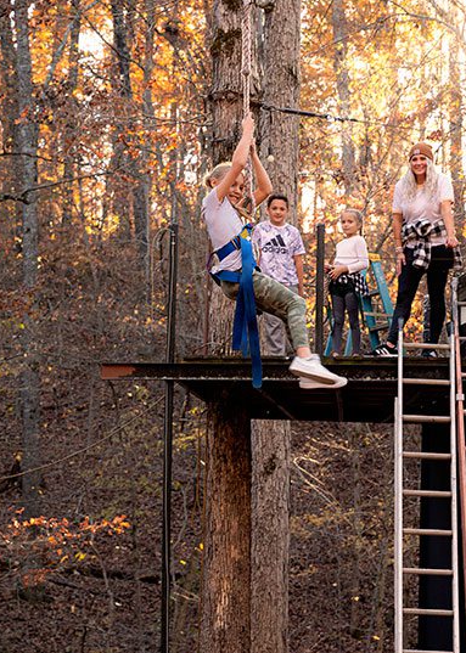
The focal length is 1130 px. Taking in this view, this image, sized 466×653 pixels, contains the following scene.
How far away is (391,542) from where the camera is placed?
20.8 meters

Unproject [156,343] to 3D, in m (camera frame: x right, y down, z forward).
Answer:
(-1.63, 0.36, 24.21)

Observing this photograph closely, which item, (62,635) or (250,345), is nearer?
(250,345)

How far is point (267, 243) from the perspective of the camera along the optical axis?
400 inches

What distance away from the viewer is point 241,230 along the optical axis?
8.46 m

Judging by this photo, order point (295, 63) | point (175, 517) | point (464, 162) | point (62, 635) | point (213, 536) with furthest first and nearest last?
1. point (464, 162)
2. point (175, 517)
3. point (62, 635)
4. point (295, 63)
5. point (213, 536)

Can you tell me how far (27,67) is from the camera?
69.9ft

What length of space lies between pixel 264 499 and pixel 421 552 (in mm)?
4657

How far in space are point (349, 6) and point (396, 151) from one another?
743cm

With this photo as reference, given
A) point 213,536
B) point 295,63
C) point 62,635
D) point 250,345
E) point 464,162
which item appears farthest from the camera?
point 464,162

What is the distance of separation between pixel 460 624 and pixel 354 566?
391 inches

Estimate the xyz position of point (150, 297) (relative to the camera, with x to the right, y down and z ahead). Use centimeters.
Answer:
(-187, -66, 2566)

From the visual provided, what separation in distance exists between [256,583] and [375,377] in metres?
5.99

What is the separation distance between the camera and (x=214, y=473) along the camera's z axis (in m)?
10.9

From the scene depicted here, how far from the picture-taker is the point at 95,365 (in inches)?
956

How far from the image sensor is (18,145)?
72.4ft

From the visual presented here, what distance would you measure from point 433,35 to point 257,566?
1676cm

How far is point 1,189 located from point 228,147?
19300 millimetres

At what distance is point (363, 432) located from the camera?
21.1 meters

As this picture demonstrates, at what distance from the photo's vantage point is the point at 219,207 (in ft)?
27.5

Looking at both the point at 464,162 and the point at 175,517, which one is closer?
the point at 175,517

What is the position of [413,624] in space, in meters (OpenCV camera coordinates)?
(3.28, 5.43, 20.64)

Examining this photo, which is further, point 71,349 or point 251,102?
point 71,349
